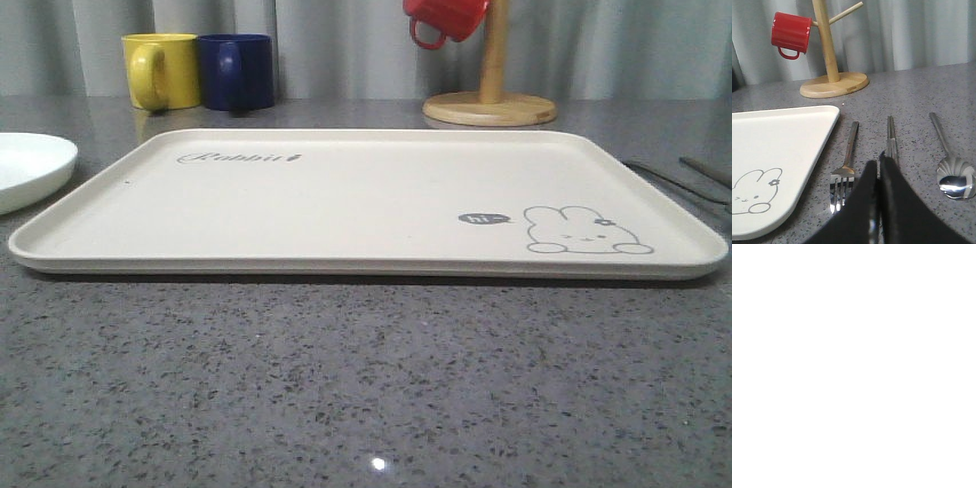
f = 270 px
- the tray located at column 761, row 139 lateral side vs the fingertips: left
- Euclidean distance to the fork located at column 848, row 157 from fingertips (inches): 8
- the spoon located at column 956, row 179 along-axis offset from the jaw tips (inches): 4
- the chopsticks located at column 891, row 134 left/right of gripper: right
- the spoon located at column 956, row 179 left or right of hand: right
